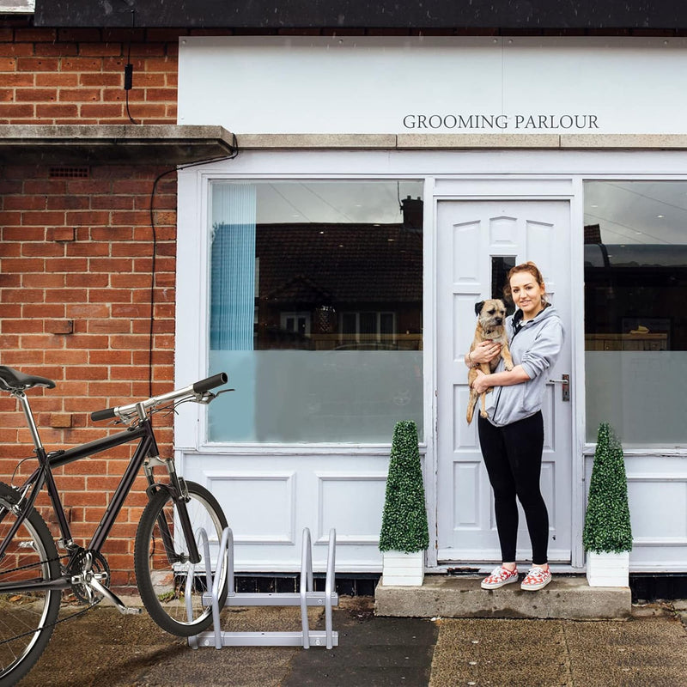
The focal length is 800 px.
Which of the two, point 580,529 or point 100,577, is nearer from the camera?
point 100,577

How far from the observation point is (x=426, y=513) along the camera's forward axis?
488 centimetres

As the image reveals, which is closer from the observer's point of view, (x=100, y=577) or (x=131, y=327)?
(x=100, y=577)

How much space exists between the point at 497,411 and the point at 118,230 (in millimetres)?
2709

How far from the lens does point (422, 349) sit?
17.1 ft

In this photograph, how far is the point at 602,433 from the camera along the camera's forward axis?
4.72 m

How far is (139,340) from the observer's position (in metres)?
5.25

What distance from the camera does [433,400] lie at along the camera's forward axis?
516 cm

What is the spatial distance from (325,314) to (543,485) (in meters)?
1.79

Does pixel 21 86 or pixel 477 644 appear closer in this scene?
pixel 477 644

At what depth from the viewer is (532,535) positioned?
15.3 feet

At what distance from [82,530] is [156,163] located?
244 centimetres

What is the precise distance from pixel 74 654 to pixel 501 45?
4.43m

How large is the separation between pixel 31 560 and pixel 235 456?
4.56 feet

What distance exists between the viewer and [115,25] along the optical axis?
16.9 ft

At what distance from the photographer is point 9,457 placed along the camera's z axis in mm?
5250

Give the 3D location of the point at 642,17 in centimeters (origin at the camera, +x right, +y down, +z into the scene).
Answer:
(189, -205, 505)

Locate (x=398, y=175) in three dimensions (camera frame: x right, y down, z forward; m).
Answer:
(0.36, -1.10, 5.27)

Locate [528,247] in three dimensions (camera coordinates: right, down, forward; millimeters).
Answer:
(1197, -619, 5188)

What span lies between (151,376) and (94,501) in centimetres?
89

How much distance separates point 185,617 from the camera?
467cm
